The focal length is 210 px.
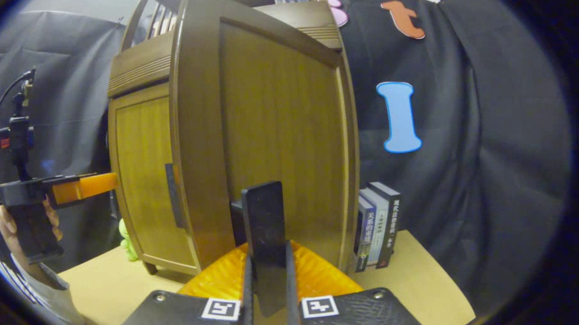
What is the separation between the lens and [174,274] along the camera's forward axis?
46.6 centimetres

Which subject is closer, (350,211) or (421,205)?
(350,211)

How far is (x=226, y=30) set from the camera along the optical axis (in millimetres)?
140

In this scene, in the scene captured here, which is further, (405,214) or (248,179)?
(405,214)

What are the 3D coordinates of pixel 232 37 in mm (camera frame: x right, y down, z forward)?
(-47, -128, 147)

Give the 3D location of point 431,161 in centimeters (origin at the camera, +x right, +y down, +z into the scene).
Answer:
(57.4, -0.3, 68.8)

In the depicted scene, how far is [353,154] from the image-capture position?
1.086 feet

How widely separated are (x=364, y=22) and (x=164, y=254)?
115.9 centimetres

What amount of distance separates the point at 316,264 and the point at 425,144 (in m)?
0.795

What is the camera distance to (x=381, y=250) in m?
0.509

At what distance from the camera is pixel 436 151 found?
679 millimetres

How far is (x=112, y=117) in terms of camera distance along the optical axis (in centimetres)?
35.2

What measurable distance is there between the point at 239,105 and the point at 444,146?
0.856m

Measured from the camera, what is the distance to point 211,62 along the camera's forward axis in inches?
5.27

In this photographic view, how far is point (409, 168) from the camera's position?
0.705 metres

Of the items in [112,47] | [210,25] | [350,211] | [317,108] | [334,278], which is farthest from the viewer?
[112,47]

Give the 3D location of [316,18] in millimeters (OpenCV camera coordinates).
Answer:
(59, -304, 292)

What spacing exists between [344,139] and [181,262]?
0.475 metres

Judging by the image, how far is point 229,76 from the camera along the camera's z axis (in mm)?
150

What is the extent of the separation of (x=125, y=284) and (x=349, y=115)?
0.769m

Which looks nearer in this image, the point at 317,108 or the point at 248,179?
the point at 248,179

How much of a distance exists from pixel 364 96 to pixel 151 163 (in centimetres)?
71.4

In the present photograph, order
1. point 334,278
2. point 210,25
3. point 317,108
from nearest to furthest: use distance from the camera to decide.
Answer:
point 334,278, point 210,25, point 317,108
